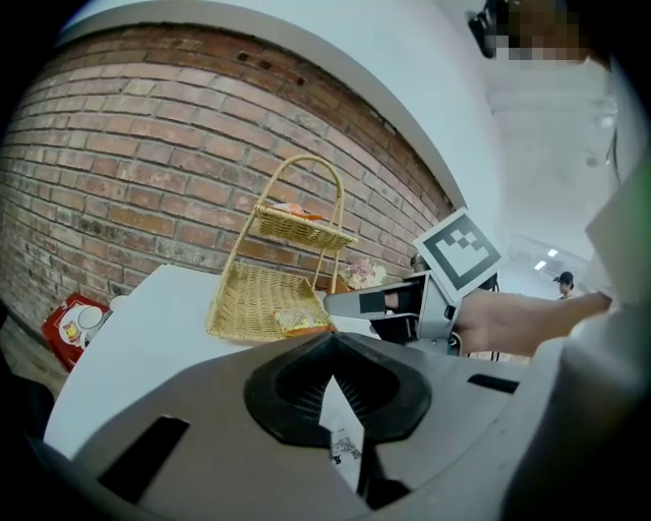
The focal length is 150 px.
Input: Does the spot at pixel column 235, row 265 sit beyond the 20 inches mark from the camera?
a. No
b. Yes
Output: a
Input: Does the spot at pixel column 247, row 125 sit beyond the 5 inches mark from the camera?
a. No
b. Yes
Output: b
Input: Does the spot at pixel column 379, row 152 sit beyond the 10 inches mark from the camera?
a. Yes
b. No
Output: a
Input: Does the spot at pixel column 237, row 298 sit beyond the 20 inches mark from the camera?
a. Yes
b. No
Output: b
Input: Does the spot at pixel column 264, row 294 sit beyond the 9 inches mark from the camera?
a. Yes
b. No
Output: a
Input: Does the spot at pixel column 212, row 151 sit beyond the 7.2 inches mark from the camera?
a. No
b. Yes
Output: b
